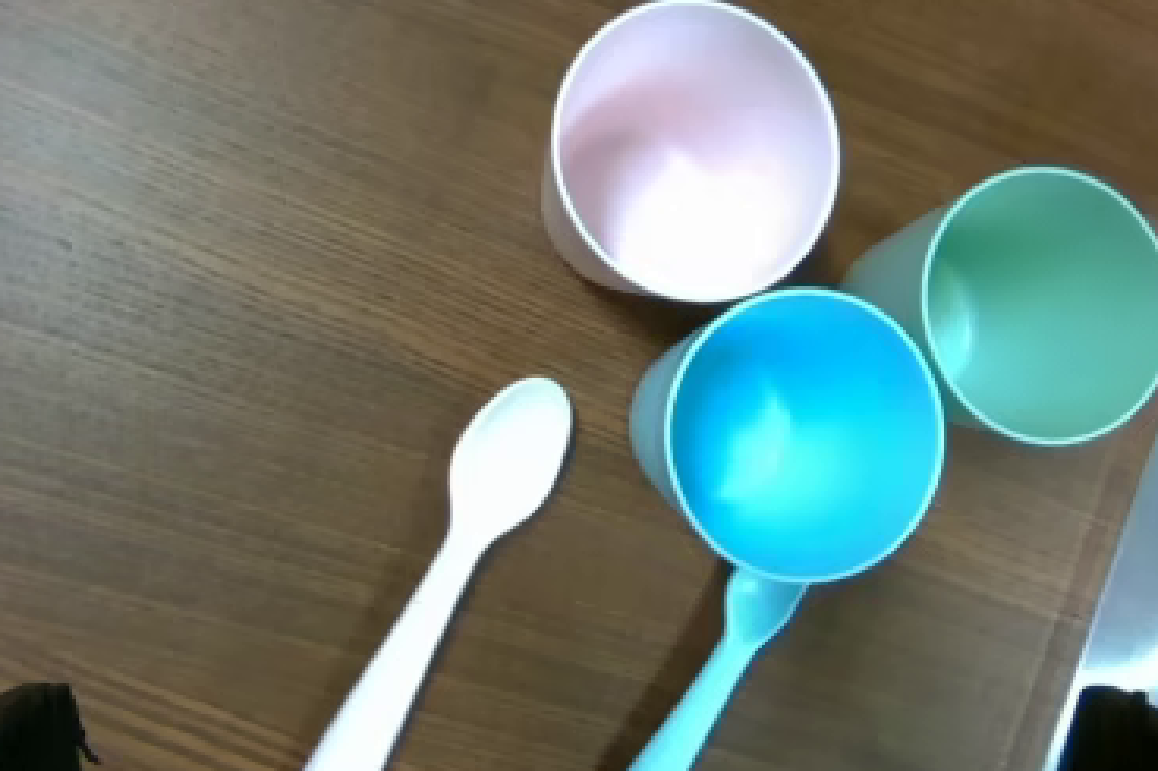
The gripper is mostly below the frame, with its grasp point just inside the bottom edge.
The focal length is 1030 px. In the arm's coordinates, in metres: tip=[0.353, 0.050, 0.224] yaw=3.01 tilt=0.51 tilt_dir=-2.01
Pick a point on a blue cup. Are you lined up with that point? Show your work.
Blue cup: at (788, 420)
Where the gripper would land: (452, 503)
Gap right in the image ≈ 0.108 m
Gap up in the image ≈ 0.026 m
Image right, in the arm's axes = (cos(yaw), sin(yaw)) = (cos(3.01), sin(3.01)) = (-0.991, 0.131)
Image up, in the arm's axes = (-sin(yaw), cos(yaw)) = (-0.131, -0.991)
Move = gap right × image right + gap up × image up = 0.108 × (-0.991, 0.131) + 0.026 × (-0.131, -0.991) = (-0.110, -0.012) m
Goal = tip + move = (0.353, 0.050) + (-0.110, -0.012) = (0.243, 0.038) m
Length of the move = √((-0.110)² + (-0.012)²) = 0.111 m
Lined up (within 0.02 m)? 0.111 ≥ 0.02, so no
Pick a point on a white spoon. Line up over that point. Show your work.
White spoon: at (508, 454)
Where the gripper would land: (452, 503)
Gap right in the image ≈ 0.017 m
Gap up in the image ≈ 0.015 m
Image right, in the arm's axes = (cos(yaw), sin(yaw)) = (cos(3.01), sin(3.01)) = (-0.991, 0.131)
Image up, in the arm's axes = (-sin(yaw), cos(yaw)) = (-0.131, -0.991)
Move = gap right × image right + gap up × image up = 0.017 × (-0.991, 0.131) + 0.015 × (-0.131, -0.991) = (-0.019, -0.013) m
Goal = tip + move = (0.353, 0.050) + (-0.019, -0.013) = (0.334, 0.037) m
Length of the move = √((-0.019)² + (-0.013)²) = 0.023 m
Lined up before the move (within 0.02 m)? 0.023 ≥ 0.02, so no
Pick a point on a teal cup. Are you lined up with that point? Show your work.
Teal cup: at (1027, 287)
Where the gripper would land: (452, 503)
Gap right in the image ≈ 0.185 m
Gap up in the image ≈ 0.070 m
Image right, in the arm's axes = (cos(yaw), sin(yaw)) = (cos(3.01), sin(3.01)) = (-0.991, 0.131)
Image up, in the arm's axes = (-sin(yaw), cos(yaw)) = (-0.131, -0.991)
Move = gap right × image right + gap up × image up = 0.185 × (-0.991, 0.131) + 0.070 × (-0.131, -0.991) = (-0.193, -0.045) m
Goal = tip + move = (0.353, 0.050) + (-0.193, -0.045) = (0.160, 0.005) m
Length of the move = √((-0.193)² + (-0.045)²) = 0.198 m
Lined up (within 0.02 m)? 0.198 ≥ 0.02, so no
